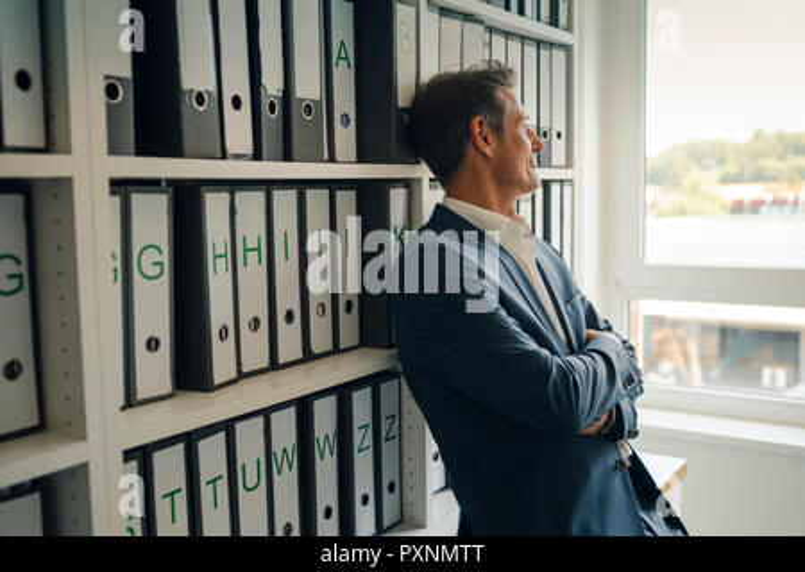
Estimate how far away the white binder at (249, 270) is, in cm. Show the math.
Edge pixels: (249, 189), (253, 373)
Actual size ≈ 32.0 cm
Apparent size = √((253 − 249)² + (373 − 189)²) = 184 px
Focal length ≈ 770 px
Depth = focal length × actual size / apparent size = 770 × 32.0 / 184 = 133.9 cm
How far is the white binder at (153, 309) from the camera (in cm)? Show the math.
Edge pixels: (149, 188), (151, 400)
Actual size ≈ 32.4 cm
Apparent size = √((151 − 149)² + (400 − 188)²) = 212 px
Depth = focal length × actual size / apparent size = 770 × 32.4 / 212 = 117.7 cm
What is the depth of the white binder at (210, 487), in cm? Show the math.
Edge pixels: (209, 428), (214, 536)
Actual size ≈ 17.6 cm
Apparent size = √((214 − 209)² + (536 − 428)²) = 108 px
Depth = focal length × actual size / apparent size = 770 × 17.6 / 108 = 125.5 cm
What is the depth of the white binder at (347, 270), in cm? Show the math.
Edge pixels: (345, 189), (348, 349)
Actual size ≈ 32.4 cm
Apparent size = √((348 − 345)² + (349 − 189)²) = 160 px
Depth = focal length × actual size / apparent size = 770 × 32.4 / 160 = 155.9 cm
